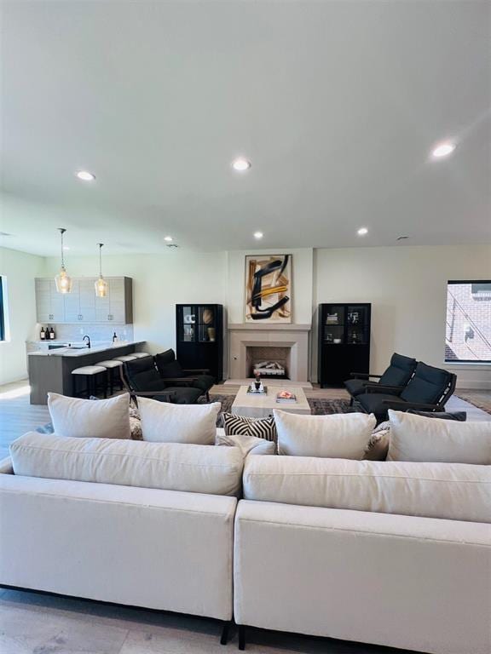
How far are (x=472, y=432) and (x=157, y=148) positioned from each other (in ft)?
9.42

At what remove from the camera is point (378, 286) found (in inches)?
221

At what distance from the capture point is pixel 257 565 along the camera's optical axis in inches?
43.7

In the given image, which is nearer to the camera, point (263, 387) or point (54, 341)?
point (263, 387)

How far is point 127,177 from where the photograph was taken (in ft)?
9.14

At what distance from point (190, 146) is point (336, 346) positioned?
14.1 feet

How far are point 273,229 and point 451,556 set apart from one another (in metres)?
4.22

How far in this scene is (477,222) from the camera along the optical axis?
4133 millimetres

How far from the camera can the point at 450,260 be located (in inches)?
214

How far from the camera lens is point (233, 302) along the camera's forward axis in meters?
5.85

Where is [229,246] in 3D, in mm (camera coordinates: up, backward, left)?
(1609, -5500, 315)

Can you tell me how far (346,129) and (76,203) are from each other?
3.20m

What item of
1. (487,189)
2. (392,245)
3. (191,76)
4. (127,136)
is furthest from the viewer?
(392,245)

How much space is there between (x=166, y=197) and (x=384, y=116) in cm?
235

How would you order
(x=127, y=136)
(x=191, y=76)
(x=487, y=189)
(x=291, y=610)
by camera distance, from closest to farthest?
(x=291, y=610) < (x=191, y=76) < (x=127, y=136) < (x=487, y=189)

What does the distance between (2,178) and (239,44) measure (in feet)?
9.28

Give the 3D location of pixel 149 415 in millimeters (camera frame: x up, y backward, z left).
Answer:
(-511, -1580, 550)

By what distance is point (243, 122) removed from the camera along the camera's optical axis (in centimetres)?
197

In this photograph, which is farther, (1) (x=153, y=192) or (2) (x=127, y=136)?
(1) (x=153, y=192)

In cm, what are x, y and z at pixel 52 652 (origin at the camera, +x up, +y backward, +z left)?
(-138, -117, 82)

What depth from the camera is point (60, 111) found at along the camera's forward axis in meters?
1.88

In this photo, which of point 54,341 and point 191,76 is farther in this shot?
point 54,341

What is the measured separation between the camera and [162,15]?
50.2 inches
